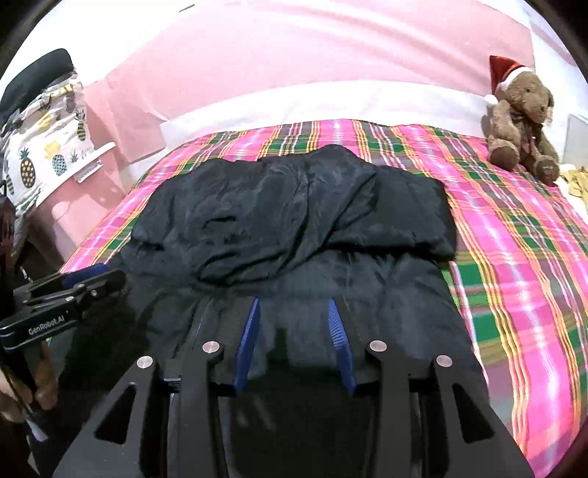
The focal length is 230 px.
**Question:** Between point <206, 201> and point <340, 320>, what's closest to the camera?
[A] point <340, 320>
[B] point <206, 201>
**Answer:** [A] point <340, 320>

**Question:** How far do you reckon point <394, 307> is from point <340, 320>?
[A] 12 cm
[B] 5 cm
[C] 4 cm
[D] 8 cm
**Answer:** [A] 12 cm

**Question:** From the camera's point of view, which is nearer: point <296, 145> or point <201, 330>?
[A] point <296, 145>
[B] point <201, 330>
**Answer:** [B] point <201, 330>

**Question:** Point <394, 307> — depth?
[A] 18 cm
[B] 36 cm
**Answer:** [A] 18 cm

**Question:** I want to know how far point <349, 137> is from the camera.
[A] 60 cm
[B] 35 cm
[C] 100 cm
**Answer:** [A] 60 cm

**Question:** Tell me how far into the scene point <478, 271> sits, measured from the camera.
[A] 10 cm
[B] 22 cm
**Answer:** [B] 22 cm

